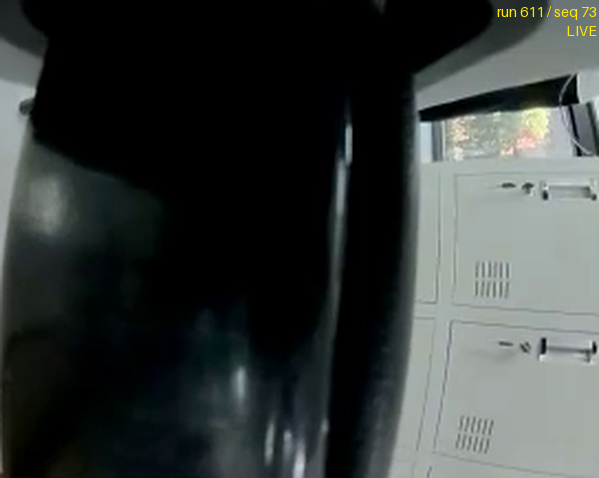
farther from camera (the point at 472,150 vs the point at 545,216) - The point at 472,150
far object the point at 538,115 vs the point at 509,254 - The point at 538,115
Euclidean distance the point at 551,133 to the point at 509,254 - 1065 mm
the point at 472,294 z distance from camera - 593 mm
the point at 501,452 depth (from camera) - 498 mm
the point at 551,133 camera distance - 1241 mm
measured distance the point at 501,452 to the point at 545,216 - 435 mm
